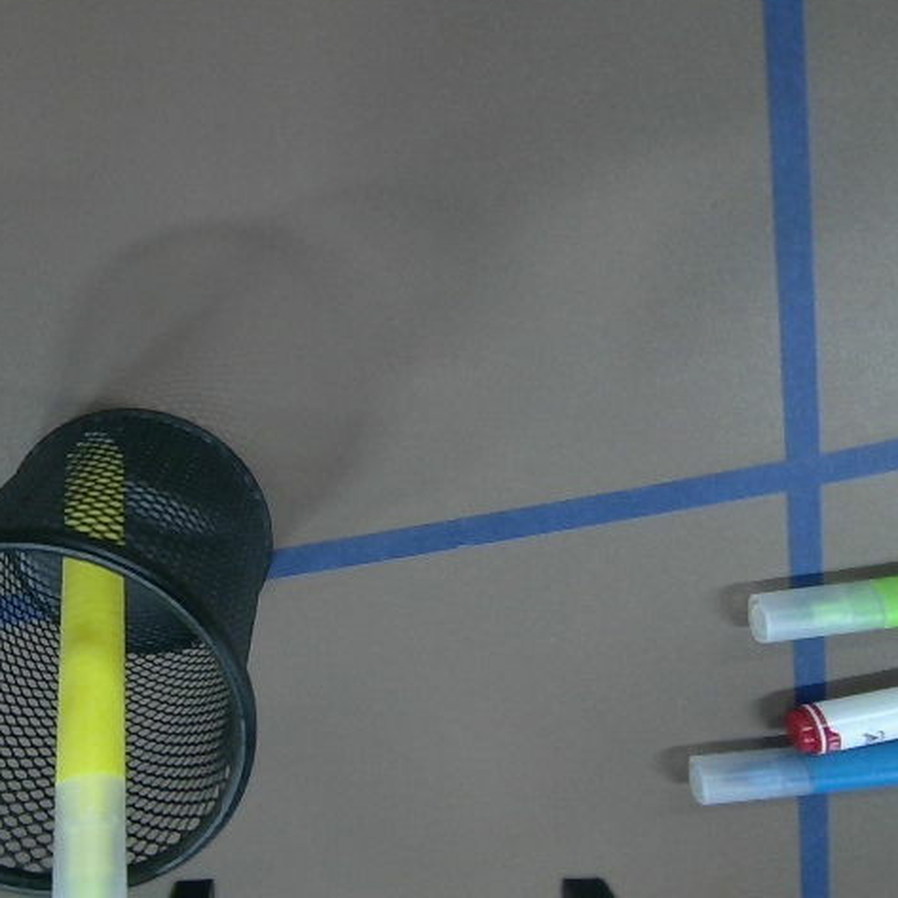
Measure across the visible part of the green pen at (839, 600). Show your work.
Actual size: about 1.5 cm
Opposite edges: (837, 583), (844, 632)
Apparent size = sqrt((844 - 837)^2 + (632 - 583)^2) = 49 px
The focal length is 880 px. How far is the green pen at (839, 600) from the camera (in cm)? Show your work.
Depth = focal length * actual size / apparent size = 880 * 1.5 / 49 = 26.9 cm
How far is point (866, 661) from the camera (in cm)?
28.3
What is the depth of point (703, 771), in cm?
28.7
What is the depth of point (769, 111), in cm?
23.0
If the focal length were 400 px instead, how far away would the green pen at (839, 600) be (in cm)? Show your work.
Depth = focal length * actual size / apparent size = 400 * 1.5 / 49 = 12.2 cm
